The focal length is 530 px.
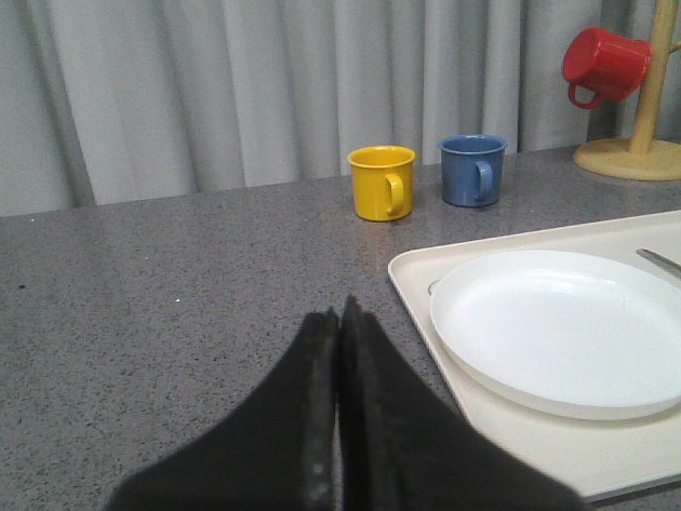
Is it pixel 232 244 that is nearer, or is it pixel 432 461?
pixel 432 461

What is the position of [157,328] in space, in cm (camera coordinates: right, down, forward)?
(-15.0, 6.0, 44.1)

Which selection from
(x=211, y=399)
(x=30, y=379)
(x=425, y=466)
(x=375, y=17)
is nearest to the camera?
(x=425, y=466)

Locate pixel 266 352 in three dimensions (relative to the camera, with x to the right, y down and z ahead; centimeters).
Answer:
(-5.5, 7.2, 40.1)

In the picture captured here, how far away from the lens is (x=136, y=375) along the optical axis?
390 millimetres

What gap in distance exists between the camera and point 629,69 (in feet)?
2.048

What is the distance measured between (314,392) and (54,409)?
34.6 centimetres

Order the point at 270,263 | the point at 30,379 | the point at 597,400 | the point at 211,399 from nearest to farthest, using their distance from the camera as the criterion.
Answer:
the point at 597,400
the point at 211,399
the point at 30,379
the point at 270,263

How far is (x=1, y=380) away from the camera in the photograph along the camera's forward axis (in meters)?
0.395

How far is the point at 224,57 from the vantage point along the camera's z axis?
0.675m

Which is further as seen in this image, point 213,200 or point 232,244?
point 213,200

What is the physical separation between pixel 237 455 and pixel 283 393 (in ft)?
0.061

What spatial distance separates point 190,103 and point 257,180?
136 millimetres

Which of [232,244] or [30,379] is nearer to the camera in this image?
[30,379]

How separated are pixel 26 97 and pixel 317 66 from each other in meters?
0.363

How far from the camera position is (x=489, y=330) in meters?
0.404

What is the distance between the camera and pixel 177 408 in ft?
1.165

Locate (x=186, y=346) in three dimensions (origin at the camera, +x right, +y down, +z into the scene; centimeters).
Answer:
(-11.9, 7.0, 41.7)

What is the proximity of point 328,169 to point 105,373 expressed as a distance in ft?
1.509

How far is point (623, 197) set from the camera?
0.620 meters

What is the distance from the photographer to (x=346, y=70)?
2.315 ft

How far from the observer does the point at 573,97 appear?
2.270 ft

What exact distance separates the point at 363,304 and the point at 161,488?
0.403 meters
